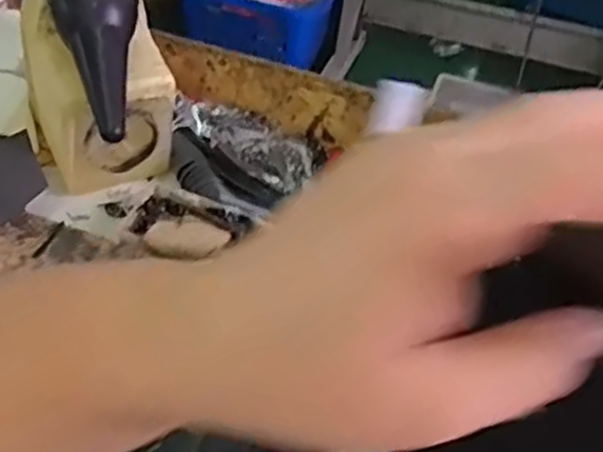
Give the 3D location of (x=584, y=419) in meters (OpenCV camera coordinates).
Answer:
(0.090, 0.064, 0.245)

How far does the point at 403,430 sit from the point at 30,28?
0.558 m

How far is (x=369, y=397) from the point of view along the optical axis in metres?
0.162

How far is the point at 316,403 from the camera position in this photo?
6.54 inches

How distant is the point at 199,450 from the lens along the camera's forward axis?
0.432 metres

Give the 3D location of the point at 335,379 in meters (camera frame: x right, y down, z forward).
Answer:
(0.007, 0.035, 0.161)

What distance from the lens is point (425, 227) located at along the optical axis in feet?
0.507

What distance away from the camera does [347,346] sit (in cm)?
15.7

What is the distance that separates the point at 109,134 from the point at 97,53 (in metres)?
0.067

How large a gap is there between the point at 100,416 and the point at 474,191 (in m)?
0.121

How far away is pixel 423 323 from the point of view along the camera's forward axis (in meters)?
0.164

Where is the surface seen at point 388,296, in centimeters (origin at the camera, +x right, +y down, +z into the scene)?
(1.8, 1.5, 15.6)

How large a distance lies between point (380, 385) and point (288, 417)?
2.6cm

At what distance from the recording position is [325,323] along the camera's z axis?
157 mm

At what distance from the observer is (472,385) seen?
16.7cm

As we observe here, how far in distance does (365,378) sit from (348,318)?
1.5 cm

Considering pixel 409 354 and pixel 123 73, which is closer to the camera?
pixel 409 354

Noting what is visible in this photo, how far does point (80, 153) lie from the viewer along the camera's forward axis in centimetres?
61.6

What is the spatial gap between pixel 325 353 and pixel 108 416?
7.9cm
